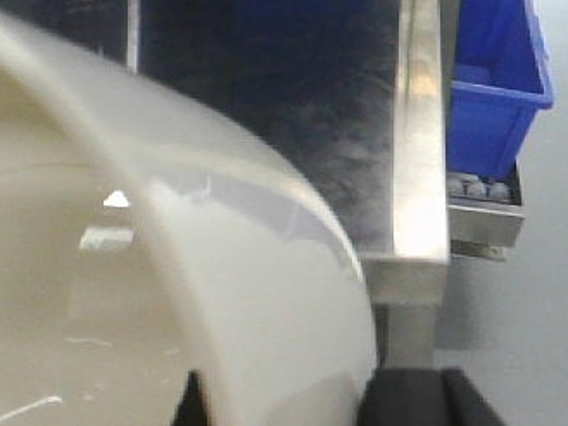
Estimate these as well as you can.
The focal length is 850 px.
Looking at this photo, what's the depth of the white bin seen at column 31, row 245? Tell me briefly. About 17 cm.
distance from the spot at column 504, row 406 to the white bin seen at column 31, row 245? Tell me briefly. About 113 cm apart.
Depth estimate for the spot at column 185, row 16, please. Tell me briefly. About 60 cm.
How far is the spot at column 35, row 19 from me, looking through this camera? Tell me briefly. Estimated at 57 cm.
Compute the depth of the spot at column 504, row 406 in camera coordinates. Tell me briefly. 121 cm.
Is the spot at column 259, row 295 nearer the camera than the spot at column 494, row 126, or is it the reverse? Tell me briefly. Should be the spot at column 259, row 295.
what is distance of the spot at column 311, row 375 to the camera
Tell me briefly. 10 cm from the camera.
